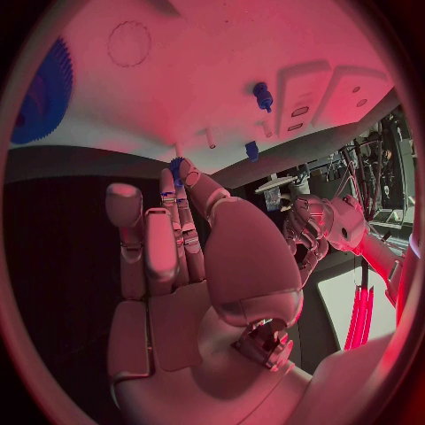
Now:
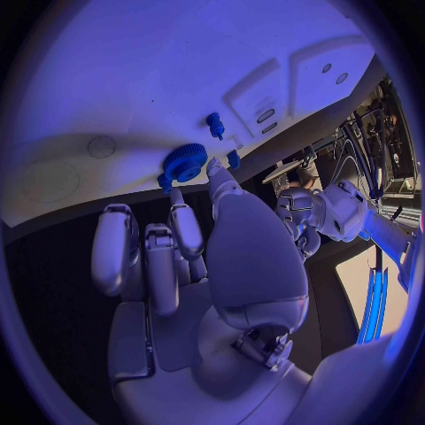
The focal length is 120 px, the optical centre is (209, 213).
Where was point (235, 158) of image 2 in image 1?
[254, 149]
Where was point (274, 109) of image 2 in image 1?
[309, 108]
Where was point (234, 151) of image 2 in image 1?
[253, 143]
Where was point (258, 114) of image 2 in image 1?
[296, 106]
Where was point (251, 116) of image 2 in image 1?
[291, 105]
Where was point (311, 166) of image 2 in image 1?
[303, 183]
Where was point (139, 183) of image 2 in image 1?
[147, 145]
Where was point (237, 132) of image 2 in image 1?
[268, 120]
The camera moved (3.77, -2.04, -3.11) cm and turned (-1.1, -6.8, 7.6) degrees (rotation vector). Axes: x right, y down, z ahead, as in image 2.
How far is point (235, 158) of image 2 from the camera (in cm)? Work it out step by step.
In image 1: (254, 149)
Lens distortion: too large to triangulate
Depth by eye: about 19.8 cm
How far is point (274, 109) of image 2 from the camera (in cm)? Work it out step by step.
In image 1: (309, 108)
Lens distortion: too large to triangulate
Depth by eye: about 10.6 cm
